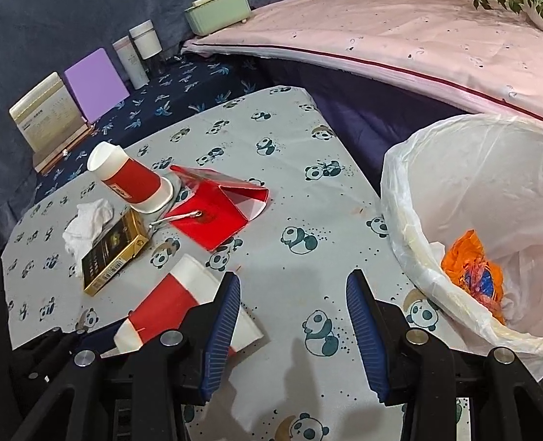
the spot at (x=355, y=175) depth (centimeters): 28
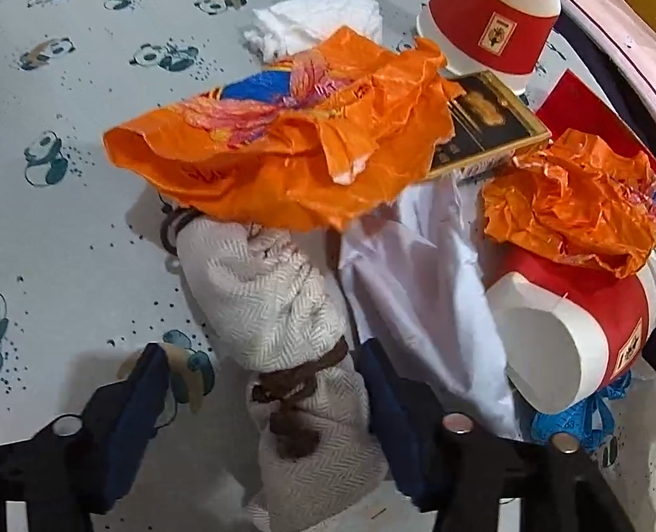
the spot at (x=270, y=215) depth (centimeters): 9
